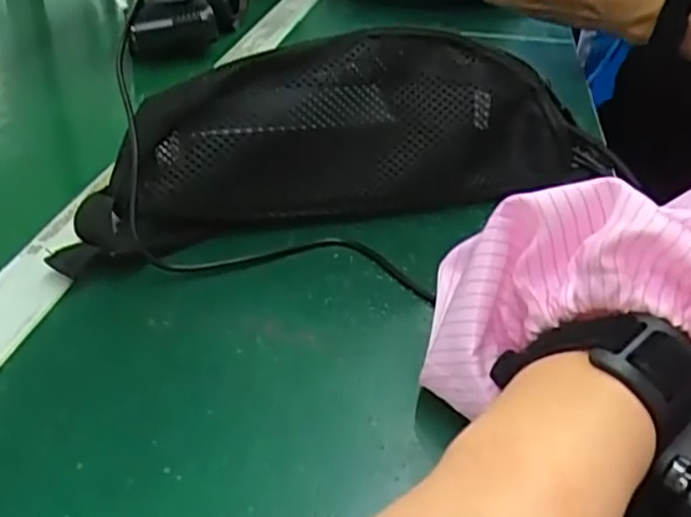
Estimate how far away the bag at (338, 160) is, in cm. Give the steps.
Opposite edges: (48, 260), (624, 164)
Physical size ≈ 34.0 cm
Apparent size = sqrt((624 - 48)^2 + (260 - 164)^2) = 584 px
Focal length ≈ 700 px
Distance = focal length * physical size / apparent size = 700 * 34.0 / 584 = 40.8 cm
